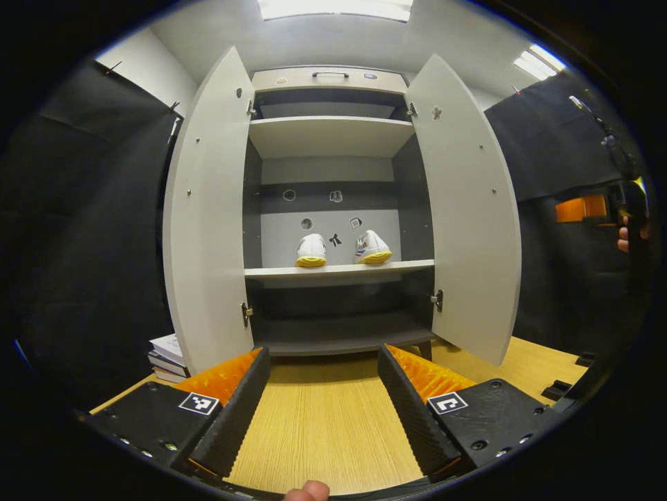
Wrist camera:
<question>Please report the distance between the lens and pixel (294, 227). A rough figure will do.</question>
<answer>~74 cm.</answer>
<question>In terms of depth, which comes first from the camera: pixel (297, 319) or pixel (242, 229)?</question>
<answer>Pixel (242, 229).</answer>
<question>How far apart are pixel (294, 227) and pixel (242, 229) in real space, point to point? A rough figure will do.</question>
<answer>~26 cm.</answer>
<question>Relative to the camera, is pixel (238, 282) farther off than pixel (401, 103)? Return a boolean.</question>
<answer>False</answer>
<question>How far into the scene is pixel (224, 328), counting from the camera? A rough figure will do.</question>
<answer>~31 cm.</answer>
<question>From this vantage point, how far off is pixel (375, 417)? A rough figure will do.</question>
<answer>~31 cm.</answer>
